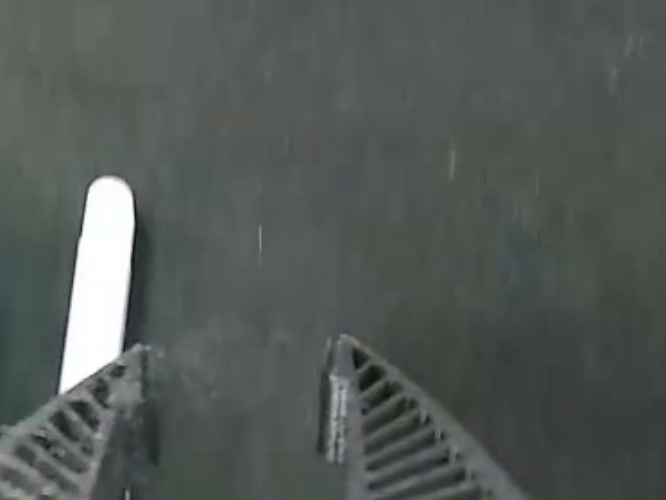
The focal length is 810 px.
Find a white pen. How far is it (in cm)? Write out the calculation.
Pixel: (101, 282)
Endpoints: (73, 282), (130, 289)
Span in pixels = √((130 - 73)² + (289 - 282)²) = 57 px
Actual span ≈ 1.5 cm
Distance from the camera = focal length · actual span / span in pixels = 810 · 1.5 / 57 = 21.3 cm
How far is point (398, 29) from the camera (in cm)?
21.0
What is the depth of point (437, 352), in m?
0.189
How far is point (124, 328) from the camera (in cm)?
19.9
